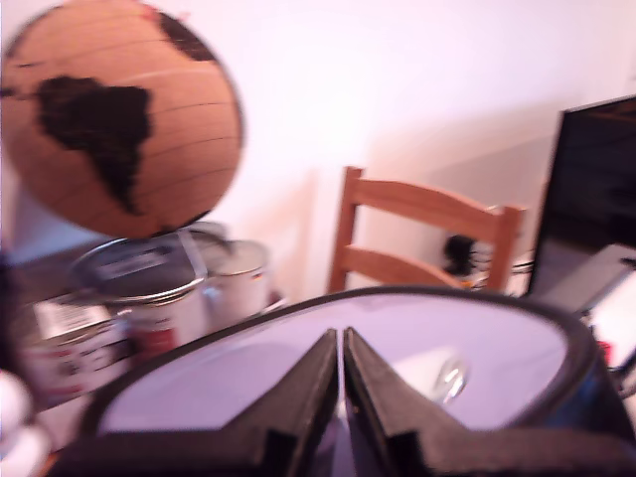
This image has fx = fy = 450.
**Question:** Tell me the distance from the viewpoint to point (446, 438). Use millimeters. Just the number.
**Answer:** 56

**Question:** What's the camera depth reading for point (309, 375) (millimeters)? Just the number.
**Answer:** 100

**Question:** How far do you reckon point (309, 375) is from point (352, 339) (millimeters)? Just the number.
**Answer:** 23

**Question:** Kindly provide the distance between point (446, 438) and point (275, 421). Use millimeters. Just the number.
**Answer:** 36

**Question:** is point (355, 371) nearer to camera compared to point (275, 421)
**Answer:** No.

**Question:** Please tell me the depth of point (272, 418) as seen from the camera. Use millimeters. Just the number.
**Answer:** 82

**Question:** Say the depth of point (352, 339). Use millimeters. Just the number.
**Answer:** 120

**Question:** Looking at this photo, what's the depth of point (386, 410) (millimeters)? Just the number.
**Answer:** 84

